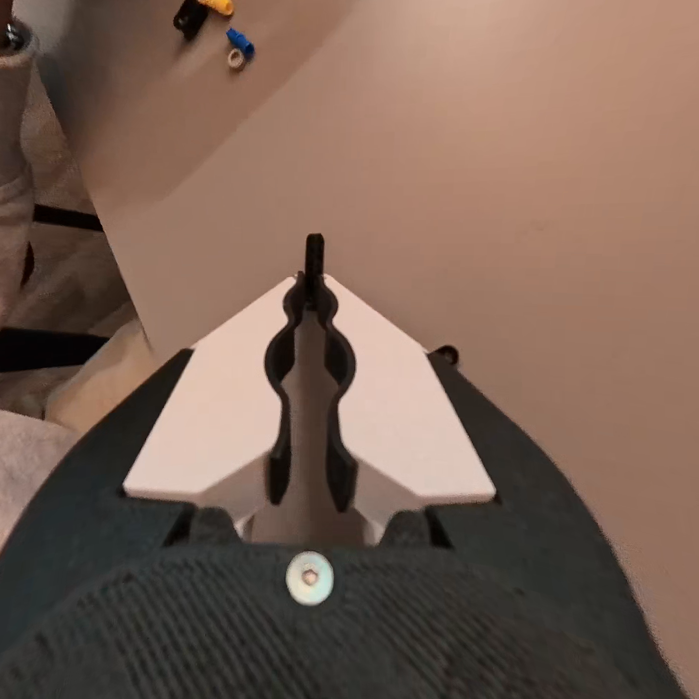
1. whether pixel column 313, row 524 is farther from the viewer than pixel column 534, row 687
Yep.
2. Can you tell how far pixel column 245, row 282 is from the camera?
~168 millimetres.
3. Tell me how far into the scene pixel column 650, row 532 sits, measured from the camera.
~134 millimetres.
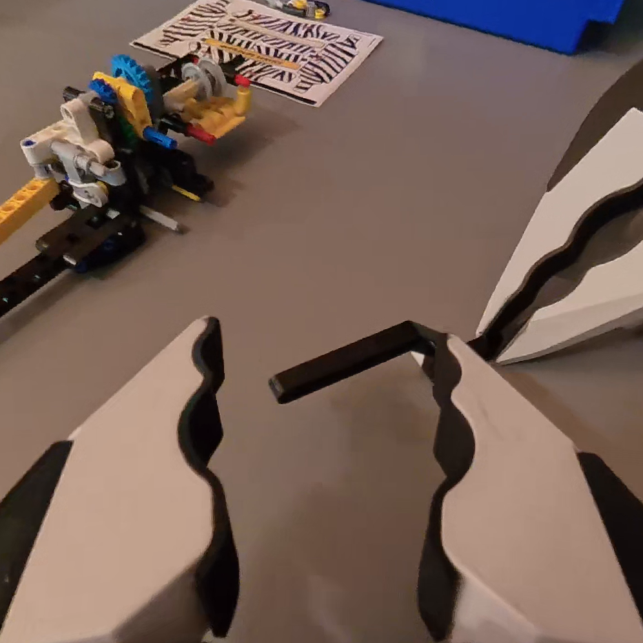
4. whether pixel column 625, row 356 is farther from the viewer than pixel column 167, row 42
Nope.
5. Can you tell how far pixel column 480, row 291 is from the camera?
~245 millimetres.
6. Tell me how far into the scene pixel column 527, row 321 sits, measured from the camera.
~201 millimetres.
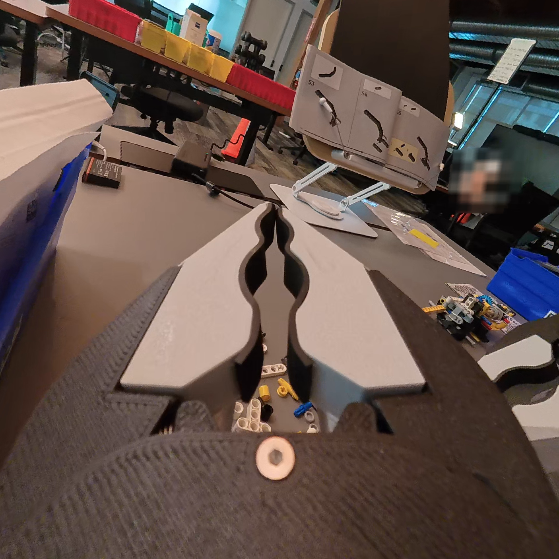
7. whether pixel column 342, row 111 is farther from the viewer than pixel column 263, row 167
Nope.
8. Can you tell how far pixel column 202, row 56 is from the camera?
~1421 millimetres.
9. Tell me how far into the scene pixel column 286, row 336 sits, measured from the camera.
~313 millimetres.
